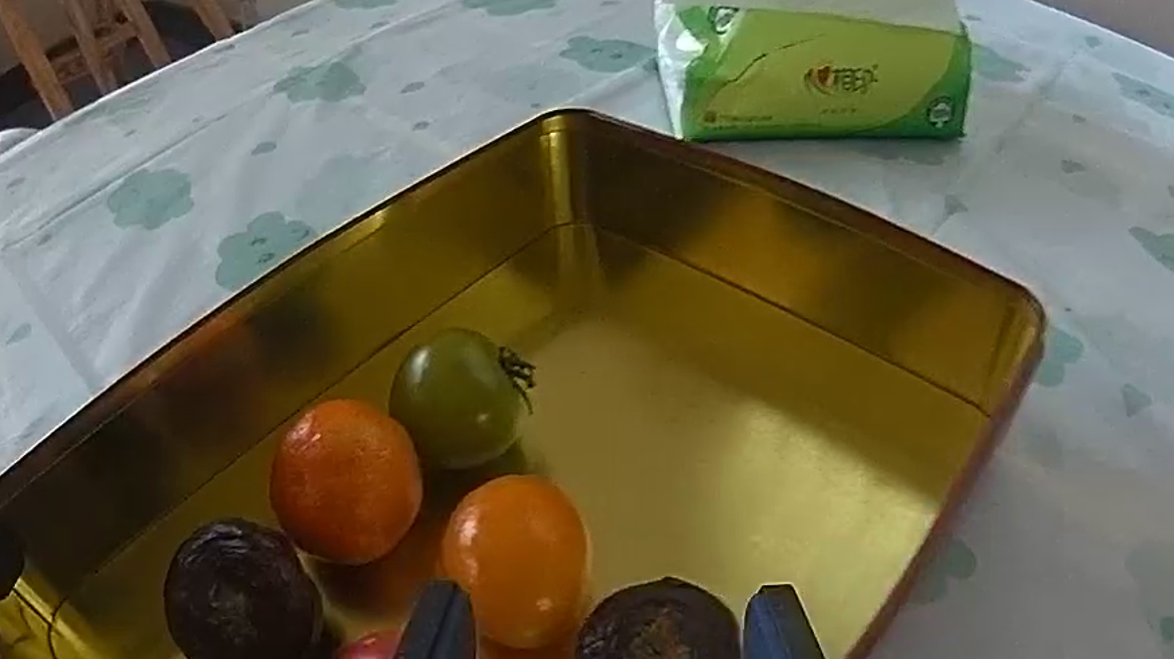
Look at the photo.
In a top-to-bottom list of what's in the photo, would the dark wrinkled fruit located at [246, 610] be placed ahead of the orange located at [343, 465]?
no
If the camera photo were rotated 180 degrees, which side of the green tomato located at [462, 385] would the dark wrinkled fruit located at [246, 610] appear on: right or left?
right
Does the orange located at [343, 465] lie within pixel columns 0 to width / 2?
yes
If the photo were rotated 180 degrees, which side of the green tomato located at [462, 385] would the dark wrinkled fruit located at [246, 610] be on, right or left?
right
